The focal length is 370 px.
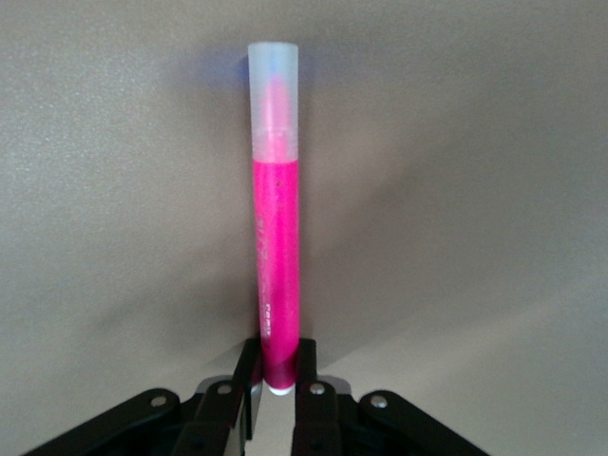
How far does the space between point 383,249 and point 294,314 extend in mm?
43

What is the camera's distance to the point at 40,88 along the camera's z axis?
0.373 ft

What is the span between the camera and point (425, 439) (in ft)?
0.308

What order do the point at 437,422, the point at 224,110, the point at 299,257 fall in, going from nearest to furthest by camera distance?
the point at 437,422 → the point at 224,110 → the point at 299,257

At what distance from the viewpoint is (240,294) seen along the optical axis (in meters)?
0.146

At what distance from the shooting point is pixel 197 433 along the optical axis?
0.091 metres

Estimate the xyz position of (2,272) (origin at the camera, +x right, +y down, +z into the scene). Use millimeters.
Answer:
(-111, 16, 133)

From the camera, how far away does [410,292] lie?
0.504 ft

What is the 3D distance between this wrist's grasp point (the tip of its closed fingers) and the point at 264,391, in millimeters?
15

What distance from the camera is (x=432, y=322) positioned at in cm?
16.0

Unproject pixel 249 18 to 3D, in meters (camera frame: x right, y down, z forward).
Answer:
(-0.018, -0.065, 0.113)

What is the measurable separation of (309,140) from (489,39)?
0.069m

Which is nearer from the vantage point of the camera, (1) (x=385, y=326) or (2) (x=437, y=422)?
(2) (x=437, y=422)

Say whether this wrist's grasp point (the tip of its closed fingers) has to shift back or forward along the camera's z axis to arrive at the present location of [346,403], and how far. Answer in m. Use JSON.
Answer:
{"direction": "back", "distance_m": 0.046}

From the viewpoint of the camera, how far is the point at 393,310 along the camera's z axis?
6.14 inches

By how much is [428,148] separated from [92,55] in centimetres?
11.5

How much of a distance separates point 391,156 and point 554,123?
6.2 centimetres

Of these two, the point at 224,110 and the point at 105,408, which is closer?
the point at 224,110

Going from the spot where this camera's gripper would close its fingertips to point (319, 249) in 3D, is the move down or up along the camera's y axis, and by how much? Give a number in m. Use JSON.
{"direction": "up", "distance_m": 0.052}

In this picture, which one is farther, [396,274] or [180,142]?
[396,274]

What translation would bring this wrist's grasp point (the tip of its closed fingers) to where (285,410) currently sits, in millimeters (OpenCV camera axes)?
(1, 24, 6)

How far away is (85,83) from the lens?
114mm

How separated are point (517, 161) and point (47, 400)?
0.701ft

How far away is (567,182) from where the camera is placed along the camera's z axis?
5.66 inches

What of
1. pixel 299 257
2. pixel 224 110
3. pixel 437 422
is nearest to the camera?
pixel 437 422

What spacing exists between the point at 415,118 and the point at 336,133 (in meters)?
0.028

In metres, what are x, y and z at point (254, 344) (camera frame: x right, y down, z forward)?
(-0.022, 0.047, 0.152)
